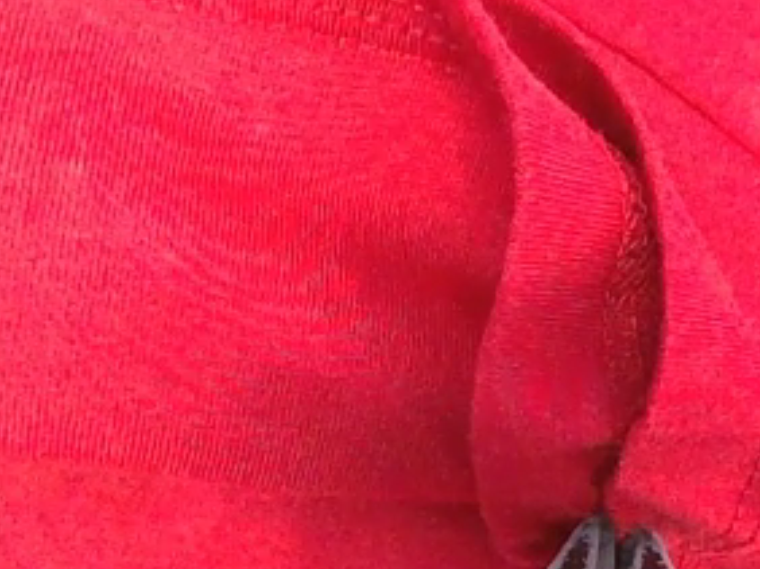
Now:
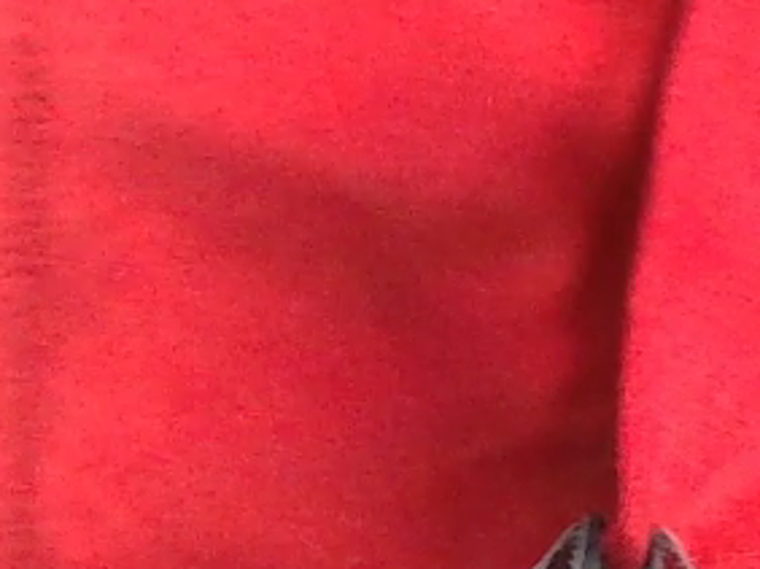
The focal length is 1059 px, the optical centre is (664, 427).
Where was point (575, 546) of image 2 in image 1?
on the gripper
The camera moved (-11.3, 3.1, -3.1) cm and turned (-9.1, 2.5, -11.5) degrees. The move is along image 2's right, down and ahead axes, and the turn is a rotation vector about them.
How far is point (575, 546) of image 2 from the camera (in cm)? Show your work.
Same point in image 1: it moves with the camera, so can't triangulate
Depth ≈ 13.3 cm
